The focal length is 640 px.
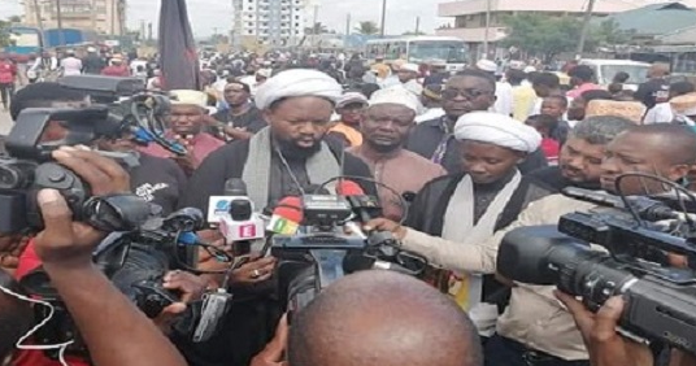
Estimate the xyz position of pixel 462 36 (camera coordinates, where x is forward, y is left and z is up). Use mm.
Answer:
(51304, -9031, 11592)

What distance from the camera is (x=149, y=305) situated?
148 cm

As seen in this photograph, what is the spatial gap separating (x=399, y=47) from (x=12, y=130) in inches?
1159

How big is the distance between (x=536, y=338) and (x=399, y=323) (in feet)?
4.87

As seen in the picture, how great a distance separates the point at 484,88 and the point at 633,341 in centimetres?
390

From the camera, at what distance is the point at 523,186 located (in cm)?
271

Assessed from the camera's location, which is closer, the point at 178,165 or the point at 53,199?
the point at 53,199

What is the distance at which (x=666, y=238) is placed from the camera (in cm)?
143

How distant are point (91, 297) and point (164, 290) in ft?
0.98

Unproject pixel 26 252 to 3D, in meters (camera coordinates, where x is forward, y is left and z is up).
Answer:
(1.72, 0.90, -0.20)

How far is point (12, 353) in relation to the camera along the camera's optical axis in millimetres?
1382

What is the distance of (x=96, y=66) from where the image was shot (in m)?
14.5

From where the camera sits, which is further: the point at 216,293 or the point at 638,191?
the point at 638,191

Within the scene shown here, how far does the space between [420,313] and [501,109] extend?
703cm

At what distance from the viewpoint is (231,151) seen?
2.81m

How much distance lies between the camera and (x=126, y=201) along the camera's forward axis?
122cm

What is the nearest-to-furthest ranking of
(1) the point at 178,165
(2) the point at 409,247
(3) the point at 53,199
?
(3) the point at 53,199
(2) the point at 409,247
(1) the point at 178,165

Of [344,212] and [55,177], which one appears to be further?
[344,212]

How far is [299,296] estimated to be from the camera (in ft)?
4.75

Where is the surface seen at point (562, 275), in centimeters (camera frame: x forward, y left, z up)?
(155, -50, -22)

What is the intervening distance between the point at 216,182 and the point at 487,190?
3.83ft

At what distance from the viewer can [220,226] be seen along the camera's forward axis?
71.7 inches

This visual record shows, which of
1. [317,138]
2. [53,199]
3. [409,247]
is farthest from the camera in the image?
[317,138]
